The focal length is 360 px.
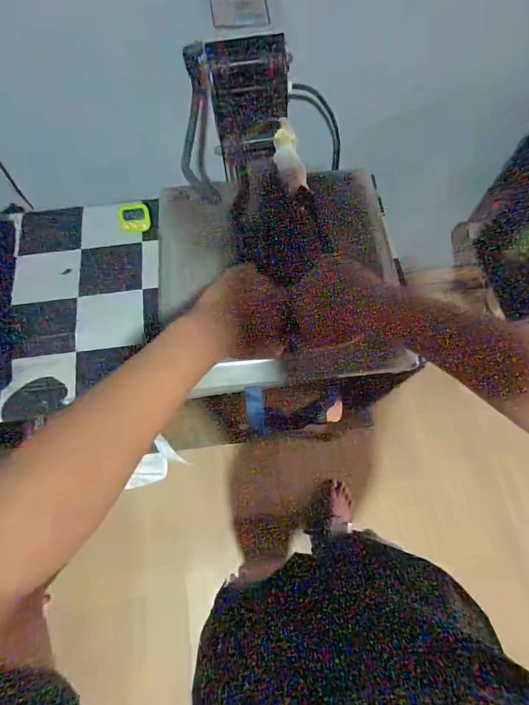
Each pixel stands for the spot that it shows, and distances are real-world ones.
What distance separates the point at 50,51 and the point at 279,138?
55.4 centimetres

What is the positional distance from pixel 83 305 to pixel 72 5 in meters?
0.562

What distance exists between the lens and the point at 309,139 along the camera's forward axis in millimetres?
1022

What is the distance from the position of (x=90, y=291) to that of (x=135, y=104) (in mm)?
435

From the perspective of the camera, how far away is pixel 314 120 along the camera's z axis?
3.241 ft

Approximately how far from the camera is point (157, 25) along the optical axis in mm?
725

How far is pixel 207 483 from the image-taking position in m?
1.492

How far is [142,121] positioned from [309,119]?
0.444 metres

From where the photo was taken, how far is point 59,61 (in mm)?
733

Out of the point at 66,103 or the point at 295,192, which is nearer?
the point at 295,192

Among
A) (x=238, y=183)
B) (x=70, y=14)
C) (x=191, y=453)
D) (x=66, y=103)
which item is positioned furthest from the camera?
(x=191, y=453)

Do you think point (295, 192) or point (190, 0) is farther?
point (190, 0)

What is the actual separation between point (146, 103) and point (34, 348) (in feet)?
1.968

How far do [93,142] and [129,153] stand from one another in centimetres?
7.7

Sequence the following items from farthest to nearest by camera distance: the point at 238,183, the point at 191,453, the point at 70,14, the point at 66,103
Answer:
the point at 191,453, the point at 66,103, the point at 70,14, the point at 238,183

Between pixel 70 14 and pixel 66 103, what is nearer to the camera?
pixel 70 14

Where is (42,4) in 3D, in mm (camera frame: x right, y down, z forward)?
(-408, -640, 666)

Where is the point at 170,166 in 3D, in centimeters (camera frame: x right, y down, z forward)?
(-23.3, -46.3, 90.0)

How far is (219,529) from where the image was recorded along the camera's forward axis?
4.872 ft

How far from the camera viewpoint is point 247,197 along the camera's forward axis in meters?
0.610

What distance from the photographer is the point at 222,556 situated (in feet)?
4.812

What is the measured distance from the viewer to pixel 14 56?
70.4 cm

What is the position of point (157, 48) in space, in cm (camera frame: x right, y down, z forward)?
(-22.1, -63.1, 75.1)
